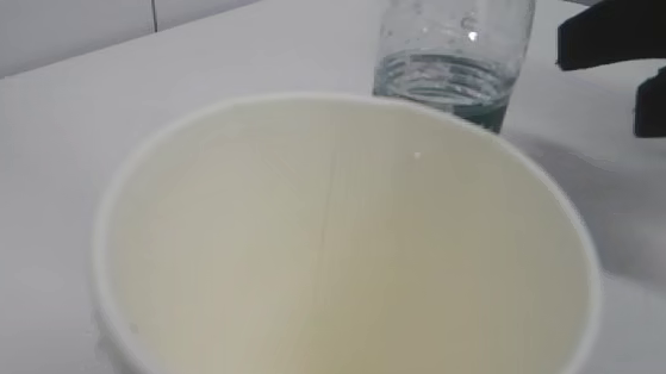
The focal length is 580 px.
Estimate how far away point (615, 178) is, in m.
0.358
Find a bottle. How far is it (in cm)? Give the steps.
Location: (453, 61)
Opposite edges: (381, 26), (520, 68)
Size in the image = sqrt((520 - 381)**2 + (68 - 26)**2) = 145 px
Real size ~ 5.9 cm
Distance from the camera = focal length * real size / size in the image = 580 * 5.9 / 145 = 23.6 cm
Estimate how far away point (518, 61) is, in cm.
23.9
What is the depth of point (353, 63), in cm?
49.0
